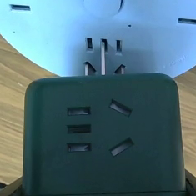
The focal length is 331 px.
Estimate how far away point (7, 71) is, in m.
0.208
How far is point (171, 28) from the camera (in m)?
0.128
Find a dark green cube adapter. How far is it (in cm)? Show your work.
Location: (102, 152)
Edges: (22, 162), (183, 154)
Span in the image = sqrt((183 - 22)**2 + (162 - 154)**2) = 161 px
Actual span ~ 5.6 cm
Depth = focal length * actual span / span in the image = 331 * 5.6 / 161 = 11.5 cm
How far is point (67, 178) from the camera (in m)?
0.111
